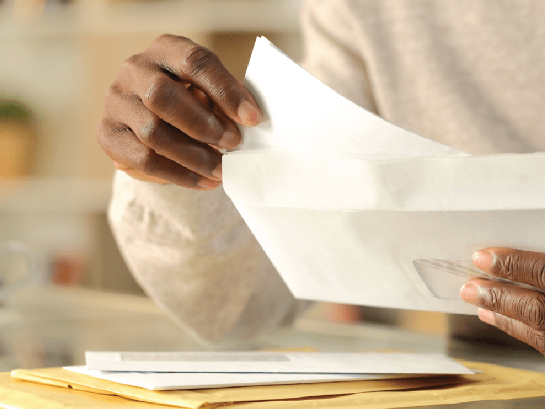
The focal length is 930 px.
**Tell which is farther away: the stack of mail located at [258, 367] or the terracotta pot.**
The terracotta pot, by depth.

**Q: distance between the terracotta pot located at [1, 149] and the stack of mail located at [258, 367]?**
About 137.4 cm, straight-line.

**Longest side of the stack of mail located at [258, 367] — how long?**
23.2 cm.

